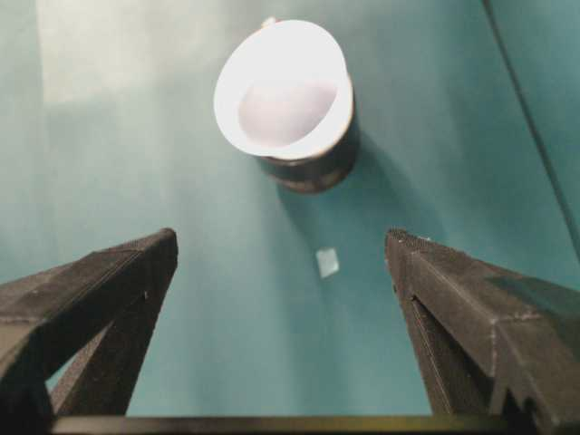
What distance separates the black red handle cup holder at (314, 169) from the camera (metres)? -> About 0.342 m.
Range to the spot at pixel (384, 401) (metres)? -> 0.344 m, roughly.
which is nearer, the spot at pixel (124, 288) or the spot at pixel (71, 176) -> That's the spot at pixel (124, 288).
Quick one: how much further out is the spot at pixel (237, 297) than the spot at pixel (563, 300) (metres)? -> It's 0.304 m farther away.
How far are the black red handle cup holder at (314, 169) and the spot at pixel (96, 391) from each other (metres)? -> Around 0.262 m, point to point.
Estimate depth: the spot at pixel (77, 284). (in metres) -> Roughly 0.079 m.
